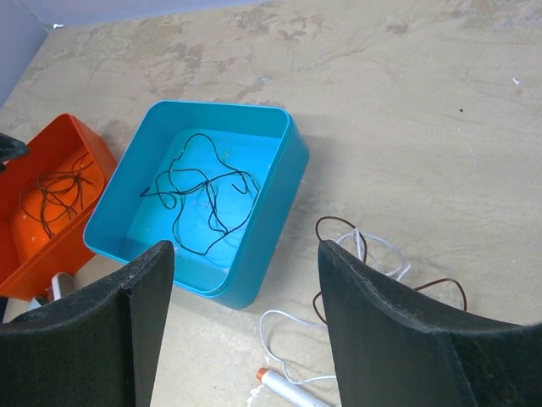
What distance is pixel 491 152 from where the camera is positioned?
12.60 inches

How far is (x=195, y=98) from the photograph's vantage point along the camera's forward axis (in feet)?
1.586

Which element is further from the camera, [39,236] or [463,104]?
[39,236]

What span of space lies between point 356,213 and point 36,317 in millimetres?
297

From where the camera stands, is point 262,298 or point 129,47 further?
point 129,47

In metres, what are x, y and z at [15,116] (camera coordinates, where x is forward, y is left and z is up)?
(0.645, 0.469, 0.160)

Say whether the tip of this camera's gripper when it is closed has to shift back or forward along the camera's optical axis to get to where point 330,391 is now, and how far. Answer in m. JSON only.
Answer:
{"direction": "forward", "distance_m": 0.134}

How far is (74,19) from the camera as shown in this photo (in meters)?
0.711

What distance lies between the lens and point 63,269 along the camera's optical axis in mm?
412

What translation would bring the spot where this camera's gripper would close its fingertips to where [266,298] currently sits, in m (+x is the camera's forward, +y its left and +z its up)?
(0.184, -0.006, -0.069)

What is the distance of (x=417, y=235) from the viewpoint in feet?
1.022

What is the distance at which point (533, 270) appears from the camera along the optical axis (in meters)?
0.273

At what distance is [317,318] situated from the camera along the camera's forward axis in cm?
31.0

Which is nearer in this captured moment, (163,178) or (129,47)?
(163,178)

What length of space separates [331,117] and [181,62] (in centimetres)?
26.3

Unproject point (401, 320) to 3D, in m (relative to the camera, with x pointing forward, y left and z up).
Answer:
(0.071, -0.025, -0.022)

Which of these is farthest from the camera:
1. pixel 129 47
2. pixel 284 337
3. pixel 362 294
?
pixel 129 47

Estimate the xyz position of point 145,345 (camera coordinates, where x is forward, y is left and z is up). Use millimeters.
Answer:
(105, 37, -42)

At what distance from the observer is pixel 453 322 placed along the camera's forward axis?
0.222ft

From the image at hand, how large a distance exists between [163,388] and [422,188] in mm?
293

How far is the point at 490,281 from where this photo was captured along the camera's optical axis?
0.279 metres

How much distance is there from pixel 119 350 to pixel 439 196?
29.8cm

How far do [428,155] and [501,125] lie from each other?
6.3 cm

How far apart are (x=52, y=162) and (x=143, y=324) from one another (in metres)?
0.509

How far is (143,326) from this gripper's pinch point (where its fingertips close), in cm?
5.6

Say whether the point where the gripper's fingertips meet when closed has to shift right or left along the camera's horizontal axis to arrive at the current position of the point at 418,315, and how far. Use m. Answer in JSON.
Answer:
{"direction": "right", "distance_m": 0.040}

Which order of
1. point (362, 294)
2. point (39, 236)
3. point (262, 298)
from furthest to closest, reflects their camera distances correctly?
1. point (39, 236)
2. point (262, 298)
3. point (362, 294)
